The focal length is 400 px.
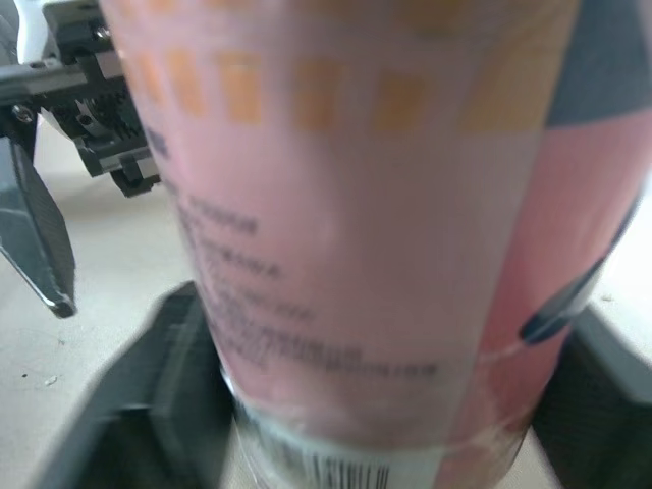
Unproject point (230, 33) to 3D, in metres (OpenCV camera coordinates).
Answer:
(-0.009, -0.020, 0.038)

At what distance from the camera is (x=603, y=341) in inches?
2.45

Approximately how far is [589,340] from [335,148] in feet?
0.17

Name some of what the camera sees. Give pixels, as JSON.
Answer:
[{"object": "tube", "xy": [367, 245]}]

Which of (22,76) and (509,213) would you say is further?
(22,76)

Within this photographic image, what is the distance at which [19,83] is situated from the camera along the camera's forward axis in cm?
11.4

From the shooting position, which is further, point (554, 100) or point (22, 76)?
point (22, 76)

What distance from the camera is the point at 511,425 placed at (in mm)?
60

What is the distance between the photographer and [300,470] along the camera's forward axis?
60 millimetres

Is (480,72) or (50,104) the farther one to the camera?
(50,104)

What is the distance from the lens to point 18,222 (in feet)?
0.28

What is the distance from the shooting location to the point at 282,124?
41 mm

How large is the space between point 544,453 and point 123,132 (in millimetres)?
140

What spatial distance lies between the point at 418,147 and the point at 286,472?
0.05 meters

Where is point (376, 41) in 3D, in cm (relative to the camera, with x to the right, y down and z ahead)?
(0.5, -1.9, 3.6)

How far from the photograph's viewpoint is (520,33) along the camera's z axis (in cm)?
3.6

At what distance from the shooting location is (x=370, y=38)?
3.6 cm

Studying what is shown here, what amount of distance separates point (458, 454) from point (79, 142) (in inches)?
5.46
